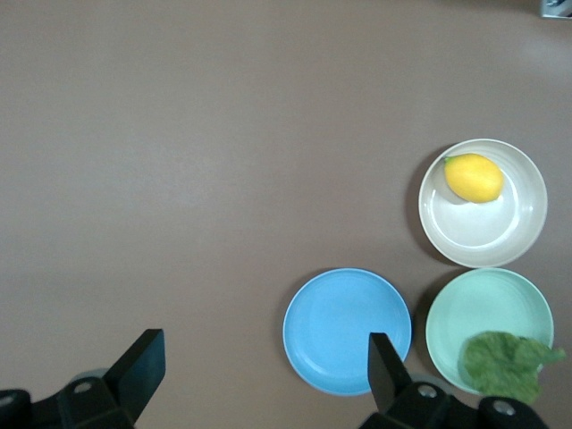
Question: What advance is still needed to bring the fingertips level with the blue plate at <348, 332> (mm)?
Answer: 374 mm.

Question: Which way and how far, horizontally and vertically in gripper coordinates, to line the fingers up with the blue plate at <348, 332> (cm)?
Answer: Right: 10.4 cm, down: 15.2 cm.

